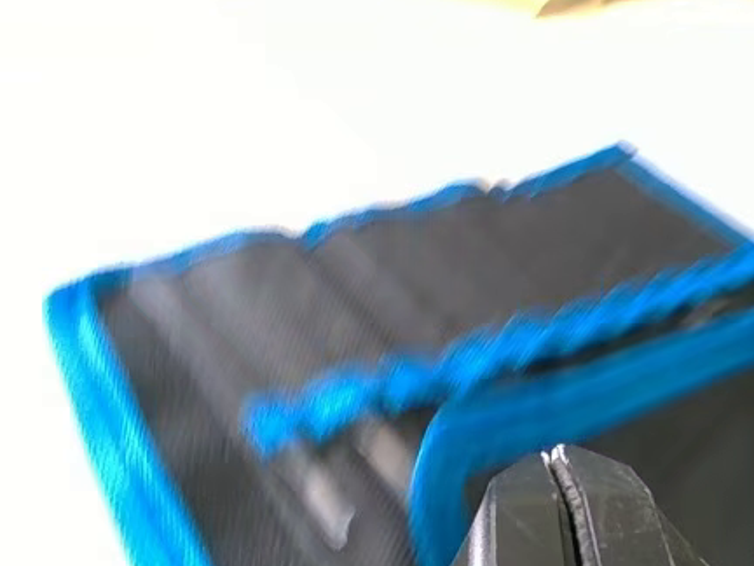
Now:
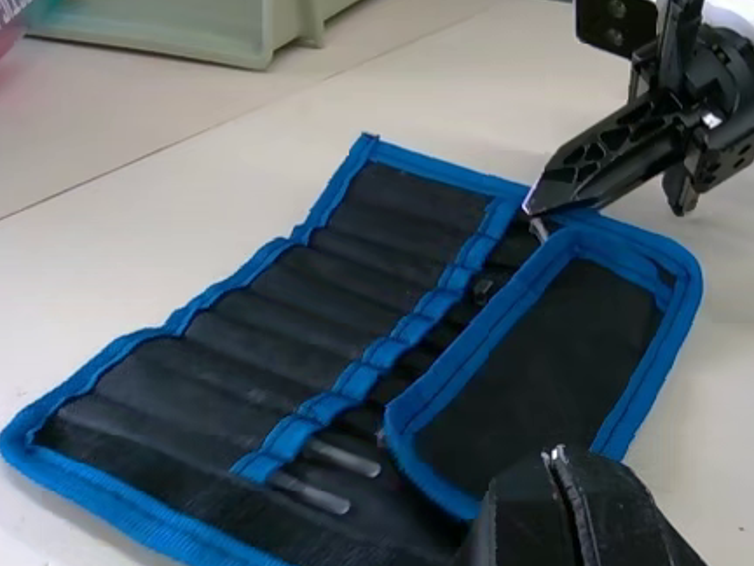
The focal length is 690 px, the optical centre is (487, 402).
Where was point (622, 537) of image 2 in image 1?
on the gripper
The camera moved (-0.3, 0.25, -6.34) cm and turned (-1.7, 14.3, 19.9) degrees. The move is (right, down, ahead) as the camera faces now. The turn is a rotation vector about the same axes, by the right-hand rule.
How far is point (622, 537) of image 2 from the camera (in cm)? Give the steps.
Same point in image 1: it moves with the camera, so can't triangulate
Estimated depth ≈ 7.0 cm
